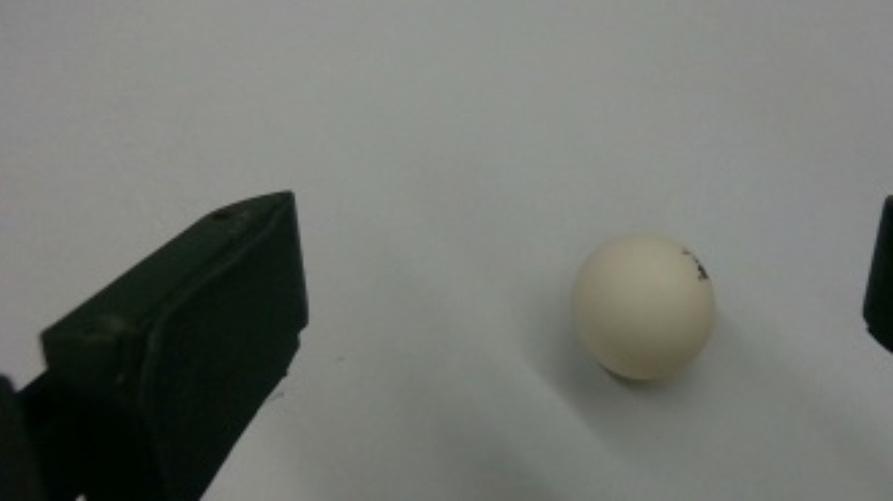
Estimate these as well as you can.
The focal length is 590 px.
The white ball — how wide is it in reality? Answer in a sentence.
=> My estimate is 3.6 centimetres.
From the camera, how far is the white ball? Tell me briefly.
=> Approximately 15.1 centimetres.
